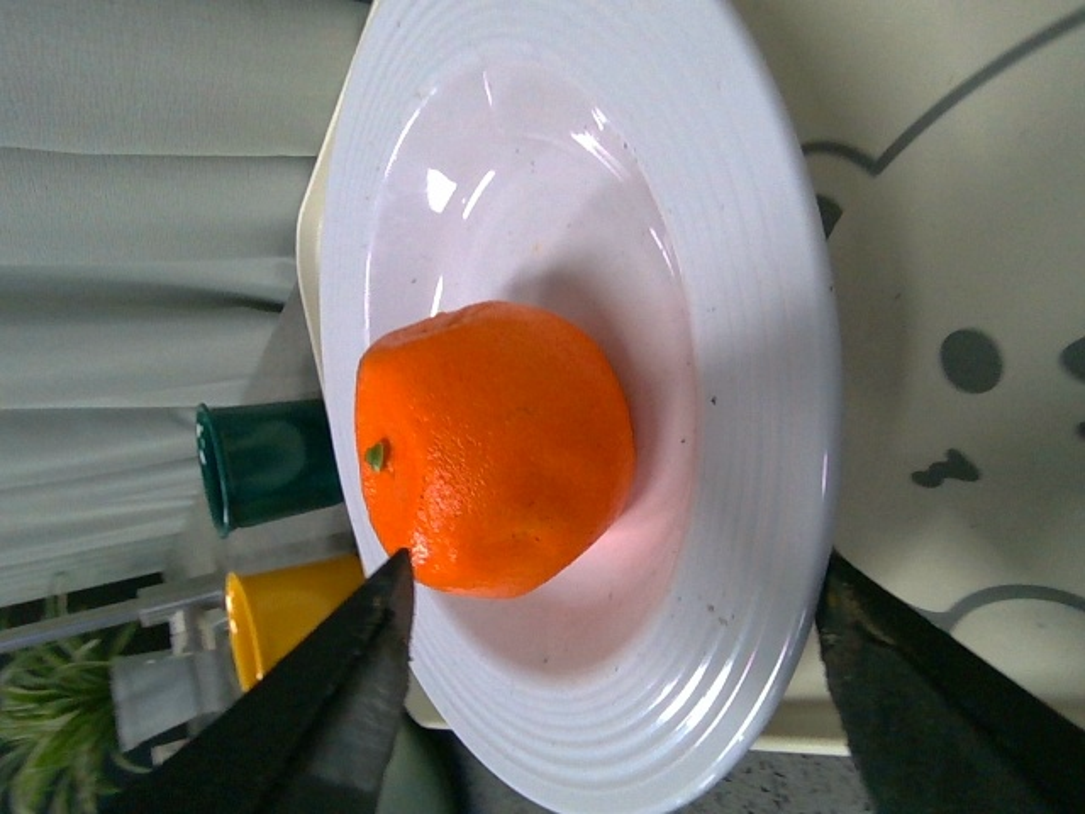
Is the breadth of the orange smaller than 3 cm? no
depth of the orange It's roughly 14.1 cm from the lens.
